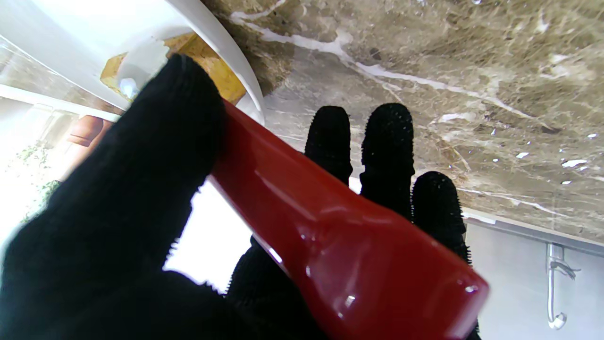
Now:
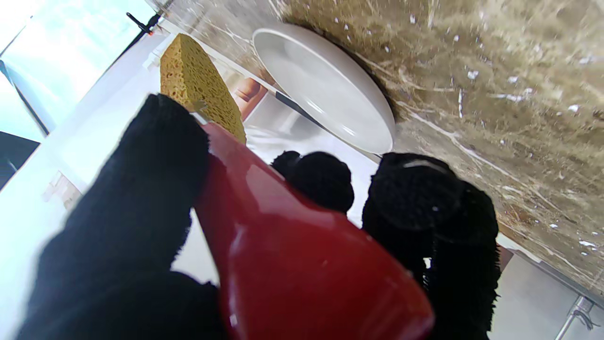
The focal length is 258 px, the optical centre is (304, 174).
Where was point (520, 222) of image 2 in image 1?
[472, 173]
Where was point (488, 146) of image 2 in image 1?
[400, 30]
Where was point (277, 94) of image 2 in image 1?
hidden
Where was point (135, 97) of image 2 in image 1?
out of view
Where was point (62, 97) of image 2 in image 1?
out of view
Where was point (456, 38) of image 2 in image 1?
out of view
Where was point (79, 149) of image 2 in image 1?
out of view
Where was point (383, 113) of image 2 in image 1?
[208, 35]
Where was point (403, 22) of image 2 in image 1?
out of view
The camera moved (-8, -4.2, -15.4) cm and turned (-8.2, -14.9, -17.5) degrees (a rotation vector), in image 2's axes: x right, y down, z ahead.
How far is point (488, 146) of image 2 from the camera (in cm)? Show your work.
Same point in image 1: (400, 30)
Lens distortion: small
Corrected for the turn = (400, 30) rotated by (8.2, 14.9, 17.5) degrees = (562, 4)
Parallax in y = 4 - 146 = -142 px
Pixels from centre = 4 - 174 = -170 px
Depth = (focal length × move down - pixels from centre × move ahead) / parallax = (258 × (-4.2) - (-170) × (-15.4)) / (-142) = (-1083.6 - 2618) / (-142) = -3701.6 / (-142) = 26.1 cm
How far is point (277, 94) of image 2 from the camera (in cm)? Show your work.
Same point in image 1: hidden, so can't triangulate
Depth ≈ 77.2 cm
